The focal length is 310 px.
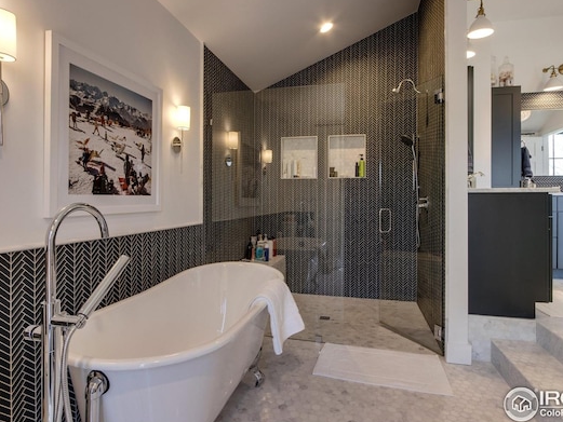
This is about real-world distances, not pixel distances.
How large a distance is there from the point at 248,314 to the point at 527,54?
14.3 ft

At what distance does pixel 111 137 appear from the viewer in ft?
6.17

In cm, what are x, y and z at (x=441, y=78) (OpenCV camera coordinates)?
(125, -103, 237)

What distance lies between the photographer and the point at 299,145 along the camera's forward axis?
305cm

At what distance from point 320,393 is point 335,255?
53.7 inches

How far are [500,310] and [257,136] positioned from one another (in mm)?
2536

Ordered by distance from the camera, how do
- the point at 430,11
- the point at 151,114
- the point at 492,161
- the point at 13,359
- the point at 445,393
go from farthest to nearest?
the point at 492,161 > the point at 430,11 > the point at 151,114 > the point at 445,393 > the point at 13,359

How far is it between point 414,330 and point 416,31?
3105 mm

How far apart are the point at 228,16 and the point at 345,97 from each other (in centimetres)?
134

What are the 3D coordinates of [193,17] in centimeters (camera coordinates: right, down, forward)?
(-70, -156, 253)

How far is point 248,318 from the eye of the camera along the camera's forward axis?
4.81ft

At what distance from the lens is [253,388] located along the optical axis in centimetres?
195

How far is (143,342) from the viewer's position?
1.83 metres

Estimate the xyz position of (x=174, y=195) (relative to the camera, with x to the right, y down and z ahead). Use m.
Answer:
(-0.86, -0.12, 2.53)

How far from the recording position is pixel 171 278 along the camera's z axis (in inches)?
84.6

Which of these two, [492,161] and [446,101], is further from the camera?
[492,161]

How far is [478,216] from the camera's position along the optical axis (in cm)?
223

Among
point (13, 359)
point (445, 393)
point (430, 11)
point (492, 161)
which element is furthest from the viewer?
point (492, 161)

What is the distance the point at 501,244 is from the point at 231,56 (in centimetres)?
295

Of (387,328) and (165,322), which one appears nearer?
(165,322)

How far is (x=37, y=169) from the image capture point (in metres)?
1.48

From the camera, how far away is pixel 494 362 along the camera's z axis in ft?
7.08

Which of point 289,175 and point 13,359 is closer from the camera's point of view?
point 13,359
